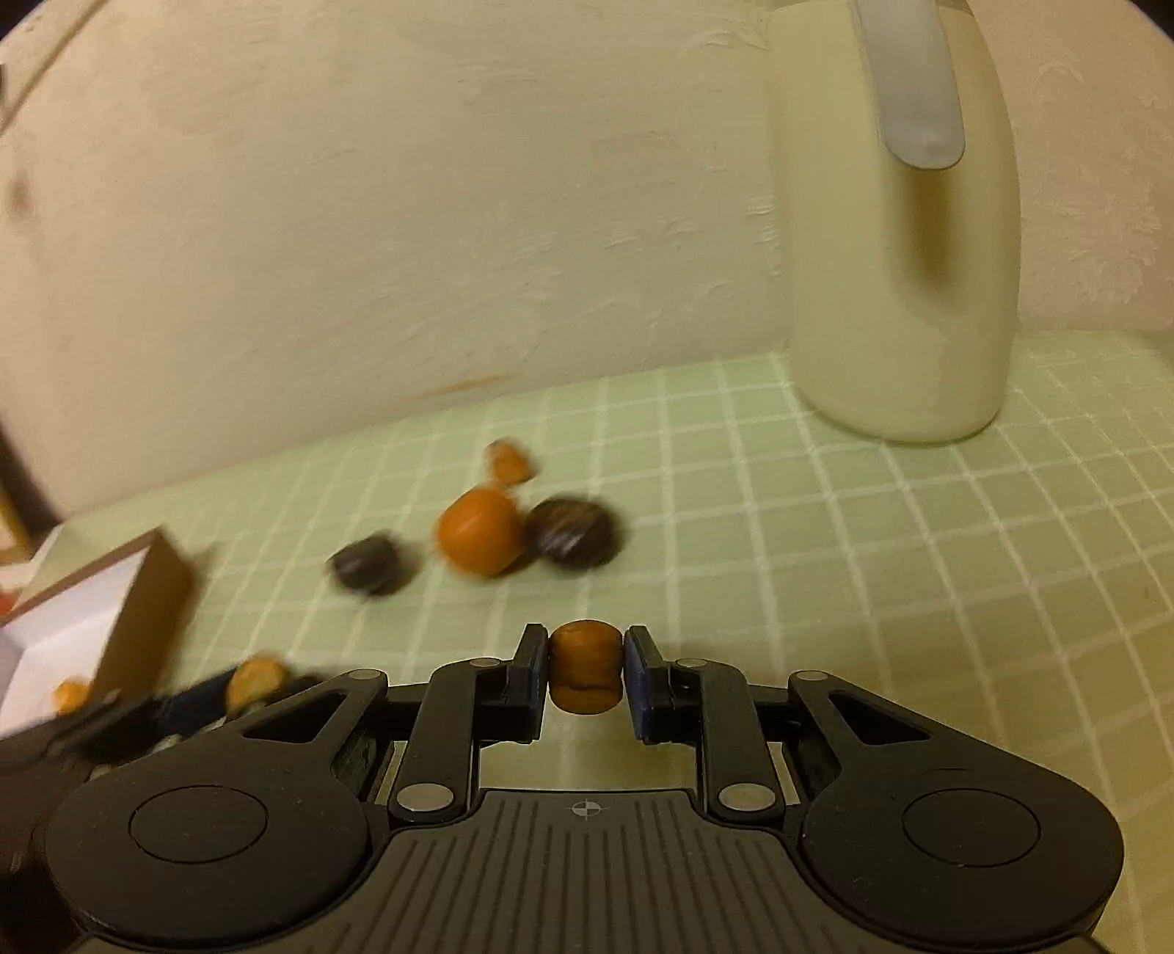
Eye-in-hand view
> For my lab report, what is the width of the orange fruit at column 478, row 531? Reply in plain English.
The span of the orange fruit at column 478, row 531 from edge to edge is 0.038 m.
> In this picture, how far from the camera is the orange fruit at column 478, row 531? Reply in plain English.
The picture puts the orange fruit at column 478, row 531 at a depth of 0.227 m.
